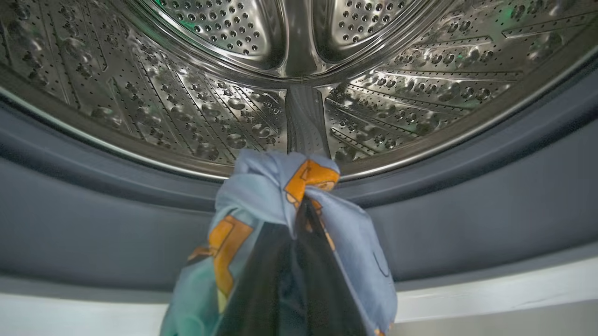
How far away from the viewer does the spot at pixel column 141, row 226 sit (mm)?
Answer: 129 mm.
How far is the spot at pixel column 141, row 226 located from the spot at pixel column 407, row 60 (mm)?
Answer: 375 mm.
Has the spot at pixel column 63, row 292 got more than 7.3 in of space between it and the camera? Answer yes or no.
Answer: No.
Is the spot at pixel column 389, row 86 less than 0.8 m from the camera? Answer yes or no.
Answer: Yes.
